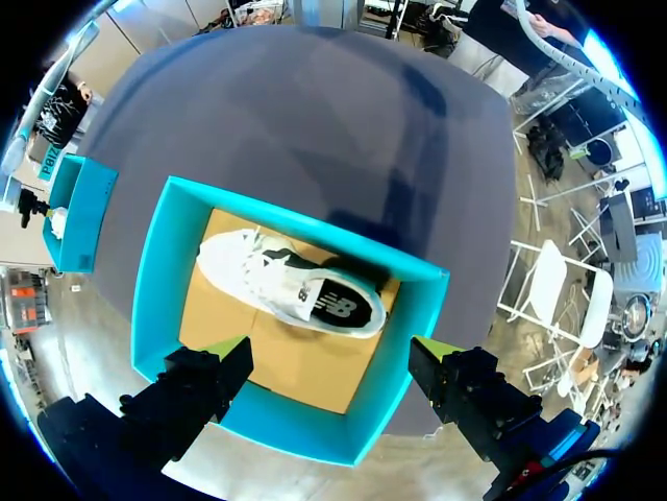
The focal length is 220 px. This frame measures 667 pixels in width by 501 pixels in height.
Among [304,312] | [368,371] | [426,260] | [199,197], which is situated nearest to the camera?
[304,312]

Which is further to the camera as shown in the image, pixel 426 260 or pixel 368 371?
pixel 426 260

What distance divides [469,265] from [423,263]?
218 millimetres

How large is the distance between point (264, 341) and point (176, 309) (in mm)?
175

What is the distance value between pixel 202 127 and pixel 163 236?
295mm

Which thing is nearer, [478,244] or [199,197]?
[199,197]

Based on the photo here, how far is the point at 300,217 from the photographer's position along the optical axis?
0.222 meters

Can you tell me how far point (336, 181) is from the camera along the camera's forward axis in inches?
14.46

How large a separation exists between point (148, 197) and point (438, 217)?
61.7 centimetres

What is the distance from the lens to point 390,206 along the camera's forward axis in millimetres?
366

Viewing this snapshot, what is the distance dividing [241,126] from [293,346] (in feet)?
1.432

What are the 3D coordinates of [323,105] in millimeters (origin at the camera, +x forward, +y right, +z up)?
(378, -17, 307)

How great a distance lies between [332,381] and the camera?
342mm

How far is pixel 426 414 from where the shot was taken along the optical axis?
341 mm

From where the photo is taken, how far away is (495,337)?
1119mm

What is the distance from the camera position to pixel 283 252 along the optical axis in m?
0.298

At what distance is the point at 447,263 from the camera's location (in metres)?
0.362

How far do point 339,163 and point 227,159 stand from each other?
21.8 cm

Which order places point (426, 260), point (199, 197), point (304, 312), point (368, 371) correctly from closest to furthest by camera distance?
point (304, 312)
point (199, 197)
point (368, 371)
point (426, 260)

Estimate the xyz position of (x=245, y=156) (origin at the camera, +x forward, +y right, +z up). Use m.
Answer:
(0.368, -0.165, 0.190)

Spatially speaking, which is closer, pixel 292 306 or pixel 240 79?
pixel 292 306

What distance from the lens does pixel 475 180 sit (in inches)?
14.75

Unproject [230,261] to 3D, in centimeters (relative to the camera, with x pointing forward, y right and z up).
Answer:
(27.7, -13.7, -0.8)
